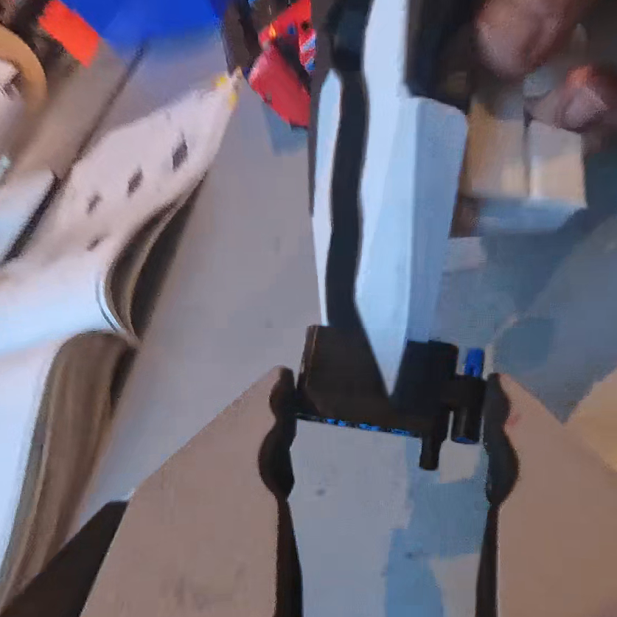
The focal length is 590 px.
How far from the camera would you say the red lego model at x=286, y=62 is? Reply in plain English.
The red lego model at x=286, y=62 has a depth from the camera of 368 mm.

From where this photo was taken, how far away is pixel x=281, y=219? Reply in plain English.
The image puts pixel x=281, y=219 at a depth of 346 mm.

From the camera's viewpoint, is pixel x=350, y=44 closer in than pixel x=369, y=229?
No.

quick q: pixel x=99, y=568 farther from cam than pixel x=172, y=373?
No.

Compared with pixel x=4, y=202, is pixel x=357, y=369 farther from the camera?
No.

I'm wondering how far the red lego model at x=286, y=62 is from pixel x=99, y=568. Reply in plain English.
From pixel x=99, y=568 to the red lego model at x=286, y=62 it is 333 mm.

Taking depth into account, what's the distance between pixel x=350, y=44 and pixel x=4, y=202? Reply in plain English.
As the crow flies, pixel x=350, y=44 to pixel x=4, y=202 is 618 mm.

